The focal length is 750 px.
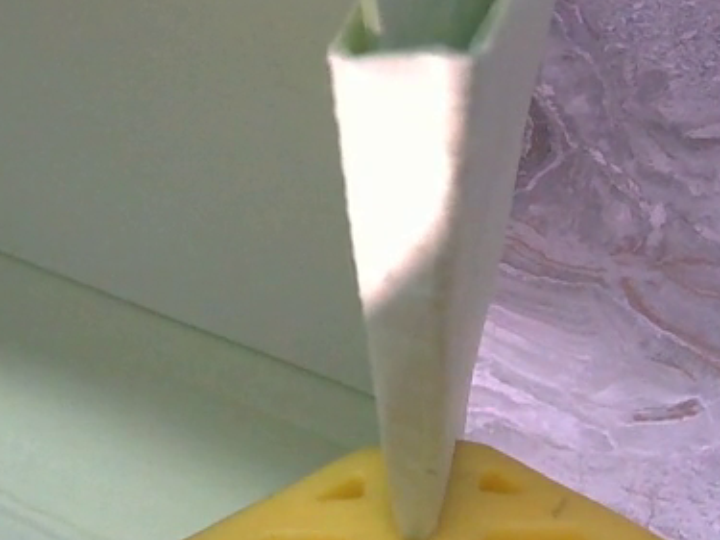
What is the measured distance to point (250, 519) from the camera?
0.252 feet

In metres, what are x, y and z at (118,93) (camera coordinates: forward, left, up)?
(0.138, 0.044, 0.033)

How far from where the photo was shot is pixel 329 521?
7.6cm

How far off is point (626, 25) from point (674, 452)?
6.39 inches

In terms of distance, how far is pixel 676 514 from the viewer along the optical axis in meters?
0.264

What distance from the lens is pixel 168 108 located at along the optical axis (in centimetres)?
13.6

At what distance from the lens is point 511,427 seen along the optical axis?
11.19 inches

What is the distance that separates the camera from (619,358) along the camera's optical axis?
27.4 cm

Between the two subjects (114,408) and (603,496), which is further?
(603,496)

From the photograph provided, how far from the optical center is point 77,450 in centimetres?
15.6

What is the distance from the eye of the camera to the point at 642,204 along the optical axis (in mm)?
276

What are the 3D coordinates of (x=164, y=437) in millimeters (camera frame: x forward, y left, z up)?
(156, 39, -33)

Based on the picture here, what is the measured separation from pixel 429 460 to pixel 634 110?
24.6 centimetres

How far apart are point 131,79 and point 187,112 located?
0.012 metres

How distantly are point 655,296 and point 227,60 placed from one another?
203 mm

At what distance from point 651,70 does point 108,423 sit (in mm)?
231

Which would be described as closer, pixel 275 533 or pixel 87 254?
pixel 275 533

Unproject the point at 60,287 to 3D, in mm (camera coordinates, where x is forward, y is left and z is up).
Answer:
(183, 71, -4)

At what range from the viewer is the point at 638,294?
10.79 inches

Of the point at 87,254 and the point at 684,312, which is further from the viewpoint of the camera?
the point at 684,312

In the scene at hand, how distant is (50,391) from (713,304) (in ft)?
0.717

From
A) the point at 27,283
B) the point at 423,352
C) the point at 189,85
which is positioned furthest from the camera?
the point at 27,283

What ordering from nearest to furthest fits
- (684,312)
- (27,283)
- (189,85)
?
(189,85), (27,283), (684,312)
